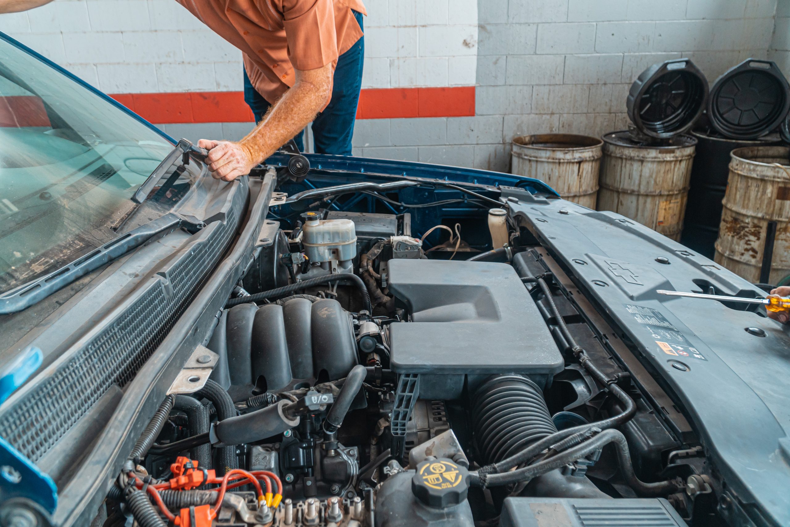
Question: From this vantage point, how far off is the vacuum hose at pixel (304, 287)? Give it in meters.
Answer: 1.405 meters

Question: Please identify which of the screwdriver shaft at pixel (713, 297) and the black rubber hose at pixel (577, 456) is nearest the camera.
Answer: The black rubber hose

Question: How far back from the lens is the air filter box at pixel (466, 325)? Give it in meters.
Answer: 1.128 meters

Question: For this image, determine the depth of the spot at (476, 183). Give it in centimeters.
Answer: 189.1 centimeters

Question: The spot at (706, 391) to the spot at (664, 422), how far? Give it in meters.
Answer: 0.070 meters

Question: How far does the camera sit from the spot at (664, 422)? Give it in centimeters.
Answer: 100.0 centimeters

